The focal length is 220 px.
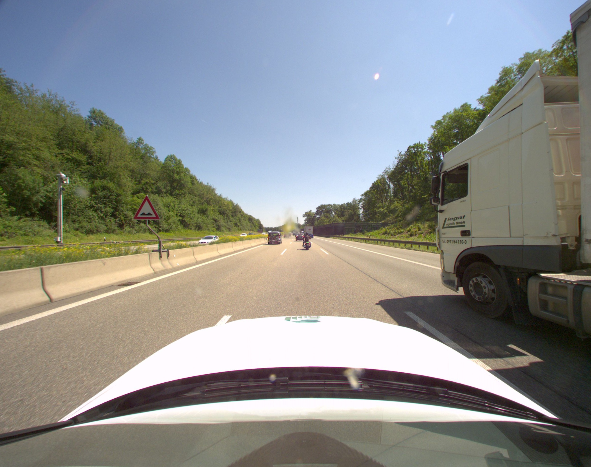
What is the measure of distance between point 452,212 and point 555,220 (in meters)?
1.90

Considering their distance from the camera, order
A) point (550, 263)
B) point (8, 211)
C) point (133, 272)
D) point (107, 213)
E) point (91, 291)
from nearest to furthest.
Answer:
point (550, 263)
point (91, 291)
point (133, 272)
point (8, 211)
point (107, 213)

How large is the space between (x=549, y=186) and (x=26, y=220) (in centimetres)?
4561

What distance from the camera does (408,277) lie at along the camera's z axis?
7462mm

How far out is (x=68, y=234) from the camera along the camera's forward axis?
101 ft

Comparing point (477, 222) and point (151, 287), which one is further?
point (151, 287)

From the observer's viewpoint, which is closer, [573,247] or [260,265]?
[573,247]

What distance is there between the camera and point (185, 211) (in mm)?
62869

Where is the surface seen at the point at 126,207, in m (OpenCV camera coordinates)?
(-33.76, -4.78, 43.22)

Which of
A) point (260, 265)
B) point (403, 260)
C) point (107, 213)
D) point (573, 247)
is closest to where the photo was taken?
point (573, 247)

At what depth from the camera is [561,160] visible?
8.91 ft

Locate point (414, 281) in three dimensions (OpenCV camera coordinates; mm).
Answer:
(3600, 1533, 6949)

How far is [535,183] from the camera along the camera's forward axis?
3036mm

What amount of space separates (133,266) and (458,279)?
974 cm

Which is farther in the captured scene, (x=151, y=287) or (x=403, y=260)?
(x=403, y=260)

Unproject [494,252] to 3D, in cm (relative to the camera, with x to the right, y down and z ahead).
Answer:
(324, 33, 368)

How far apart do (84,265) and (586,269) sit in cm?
983

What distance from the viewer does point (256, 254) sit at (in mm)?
16711

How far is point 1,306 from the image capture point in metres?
4.27

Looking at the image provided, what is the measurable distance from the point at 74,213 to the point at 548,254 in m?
49.4

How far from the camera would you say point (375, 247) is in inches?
889

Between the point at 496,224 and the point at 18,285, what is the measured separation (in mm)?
9267

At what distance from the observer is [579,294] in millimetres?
2658
